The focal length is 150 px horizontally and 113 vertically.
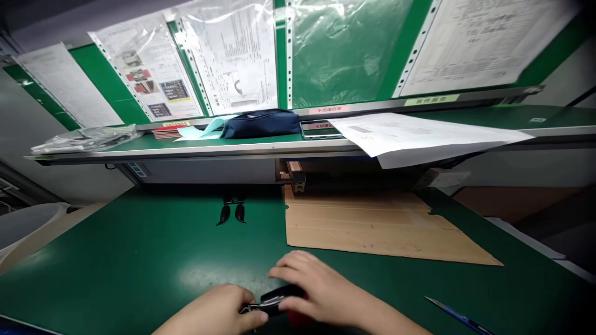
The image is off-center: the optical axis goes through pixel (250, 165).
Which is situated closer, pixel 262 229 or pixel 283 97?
pixel 283 97

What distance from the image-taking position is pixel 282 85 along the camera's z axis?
1.324 ft

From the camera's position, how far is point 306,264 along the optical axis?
0.271 metres

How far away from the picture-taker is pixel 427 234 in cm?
44.8

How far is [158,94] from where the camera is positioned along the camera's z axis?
47.3 cm

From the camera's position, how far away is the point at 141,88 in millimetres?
467

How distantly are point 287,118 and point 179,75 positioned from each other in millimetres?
359

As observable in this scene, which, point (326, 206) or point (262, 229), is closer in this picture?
point (262, 229)

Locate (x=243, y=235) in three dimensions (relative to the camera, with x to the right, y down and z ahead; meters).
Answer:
(-0.023, 0.327, 0.519)

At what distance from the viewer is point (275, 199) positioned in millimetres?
661

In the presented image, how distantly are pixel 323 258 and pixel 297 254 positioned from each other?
0.210m

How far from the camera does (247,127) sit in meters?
0.355

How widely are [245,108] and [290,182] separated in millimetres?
508

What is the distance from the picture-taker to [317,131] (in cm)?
48.8

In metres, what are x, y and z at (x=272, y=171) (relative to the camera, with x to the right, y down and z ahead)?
(0.115, 0.036, 0.737)

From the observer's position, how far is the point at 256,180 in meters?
0.773

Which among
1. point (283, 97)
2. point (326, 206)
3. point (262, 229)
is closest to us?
point (283, 97)

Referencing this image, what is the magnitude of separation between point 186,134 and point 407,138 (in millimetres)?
547

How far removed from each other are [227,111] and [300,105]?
0.231 metres

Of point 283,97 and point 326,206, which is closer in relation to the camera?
point 283,97

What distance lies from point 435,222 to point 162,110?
41.57 inches

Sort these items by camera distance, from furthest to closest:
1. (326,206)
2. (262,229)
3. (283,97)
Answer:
1. (326,206)
2. (262,229)
3. (283,97)

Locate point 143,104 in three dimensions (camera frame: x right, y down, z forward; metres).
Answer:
(-0.369, -0.286, 0.510)
